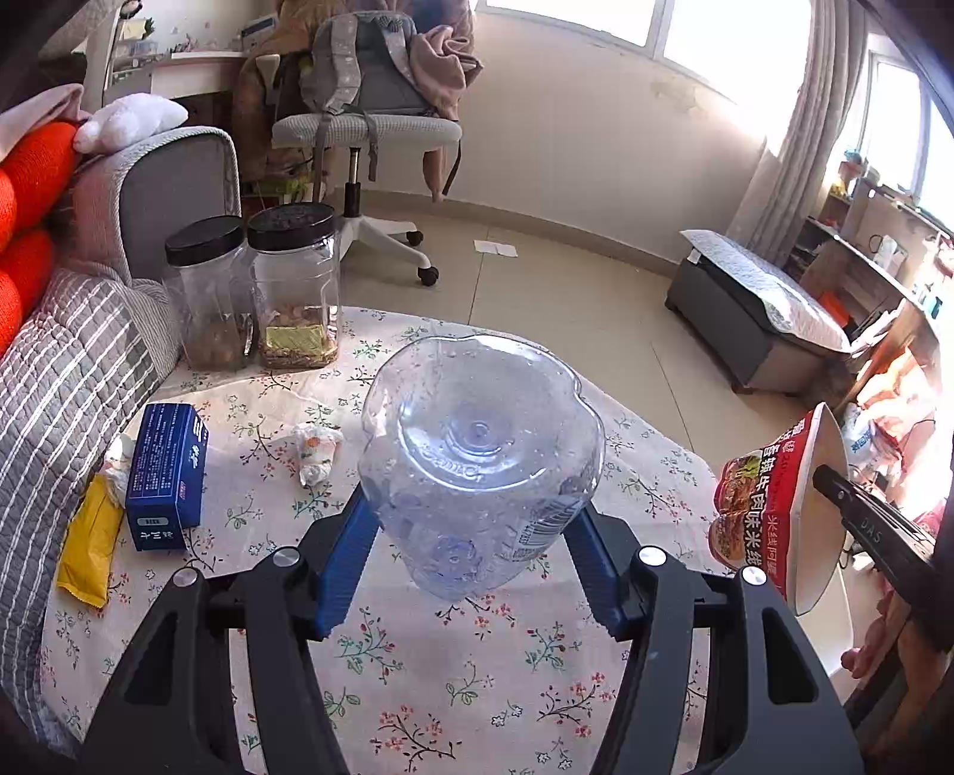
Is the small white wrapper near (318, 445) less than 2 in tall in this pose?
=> Yep
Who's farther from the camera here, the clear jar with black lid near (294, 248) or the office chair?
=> office chair
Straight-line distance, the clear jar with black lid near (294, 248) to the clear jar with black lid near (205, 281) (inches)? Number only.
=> 4.1
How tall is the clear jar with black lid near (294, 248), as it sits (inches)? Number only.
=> 6.2
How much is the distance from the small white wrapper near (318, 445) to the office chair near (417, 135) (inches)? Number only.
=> 30.8
